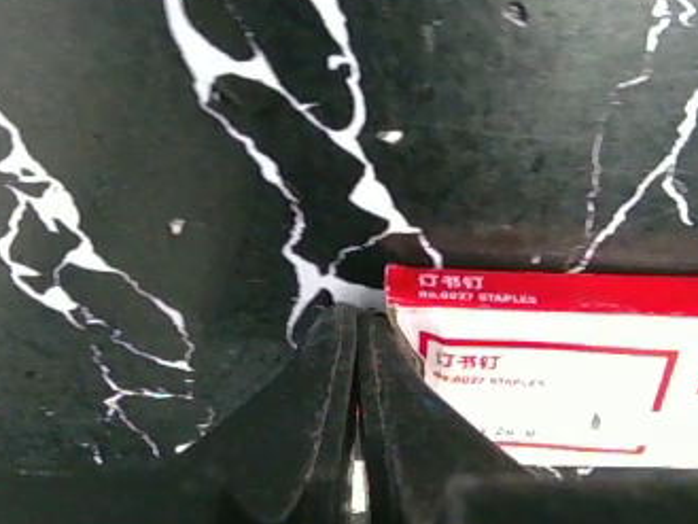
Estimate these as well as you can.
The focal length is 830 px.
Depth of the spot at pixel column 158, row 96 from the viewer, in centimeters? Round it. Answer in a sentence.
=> Relative to the camera, the spot at pixel column 158, row 96 sits at a depth of 12 cm.
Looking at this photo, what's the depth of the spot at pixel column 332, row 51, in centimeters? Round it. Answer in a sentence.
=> The spot at pixel column 332, row 51 is at a depth of 12 cm.
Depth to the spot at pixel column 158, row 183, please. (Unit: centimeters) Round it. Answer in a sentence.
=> From the lens, the spot at pixel column 158, row 183 is about 13 cm away.
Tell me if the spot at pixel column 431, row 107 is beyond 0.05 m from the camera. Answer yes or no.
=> yes
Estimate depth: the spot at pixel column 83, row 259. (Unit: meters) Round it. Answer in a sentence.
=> The distance between the lens and the spot at pixel column 83, row 259 is 0.14 m.
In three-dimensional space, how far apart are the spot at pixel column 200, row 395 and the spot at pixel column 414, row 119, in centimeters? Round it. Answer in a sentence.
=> The direct distance between the spot at pixel column 200, row 395 and the spot at pixel column 414, row 119 works out to 7 cm.
